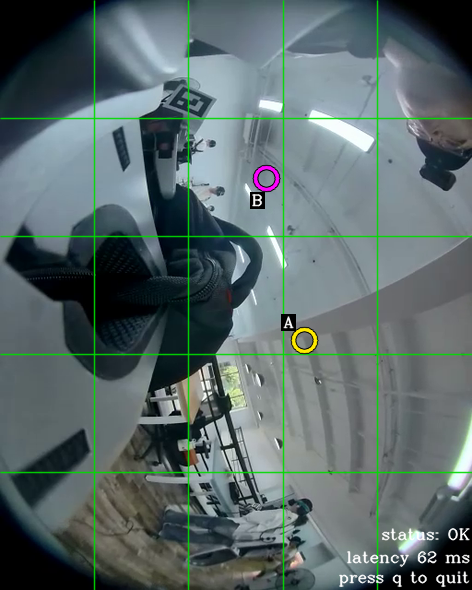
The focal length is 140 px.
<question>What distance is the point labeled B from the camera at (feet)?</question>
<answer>12.9</answer>
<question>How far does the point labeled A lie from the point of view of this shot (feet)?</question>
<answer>13.5</answer>
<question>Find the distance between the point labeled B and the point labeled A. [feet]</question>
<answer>18.3</answer>
